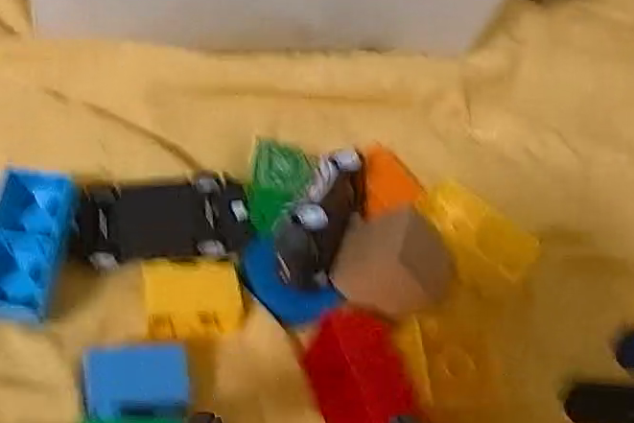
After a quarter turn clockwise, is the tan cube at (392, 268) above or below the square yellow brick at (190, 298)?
Below

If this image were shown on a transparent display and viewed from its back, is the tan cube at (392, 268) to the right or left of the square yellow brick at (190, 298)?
Left

